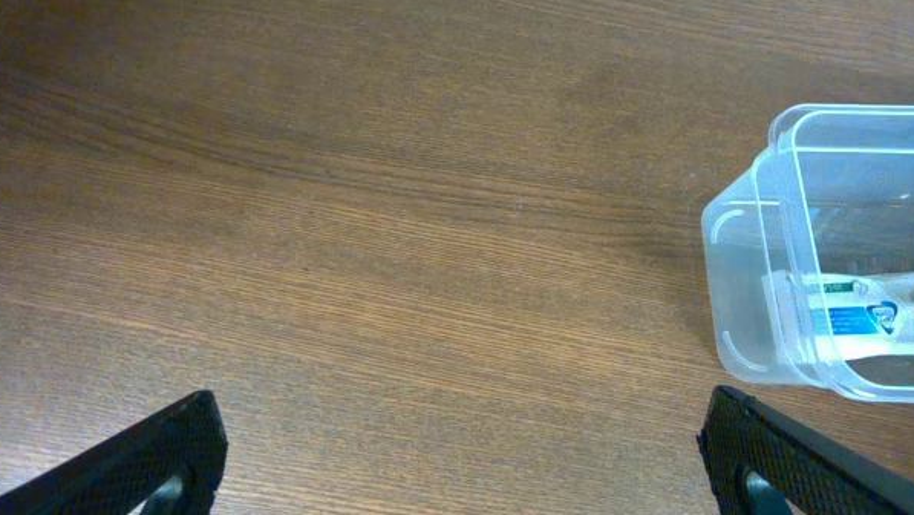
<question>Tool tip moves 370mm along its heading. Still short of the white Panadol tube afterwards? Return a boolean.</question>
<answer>False</answer>
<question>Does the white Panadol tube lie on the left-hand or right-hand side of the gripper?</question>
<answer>Right</answer>
